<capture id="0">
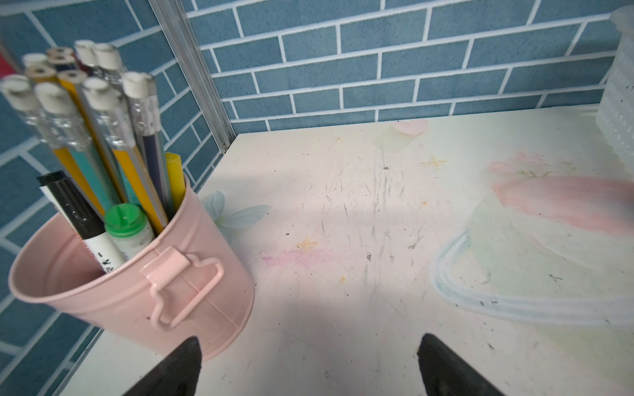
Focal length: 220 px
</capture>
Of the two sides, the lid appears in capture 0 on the left.
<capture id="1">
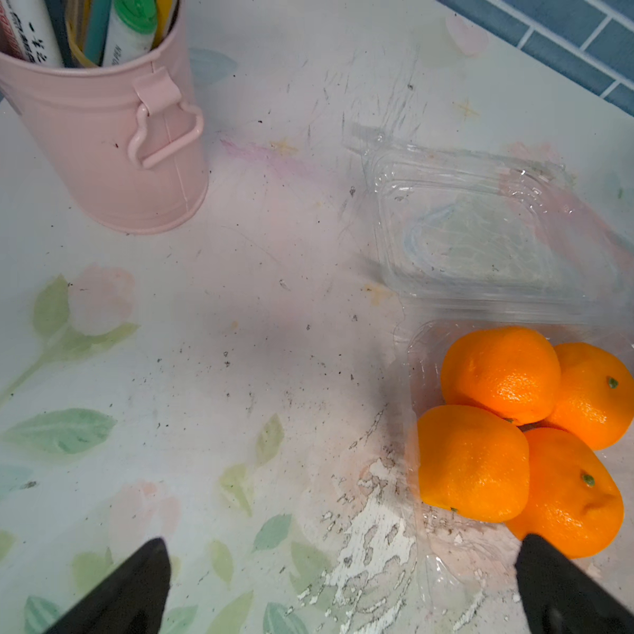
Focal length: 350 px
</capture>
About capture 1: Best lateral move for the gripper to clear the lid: left.
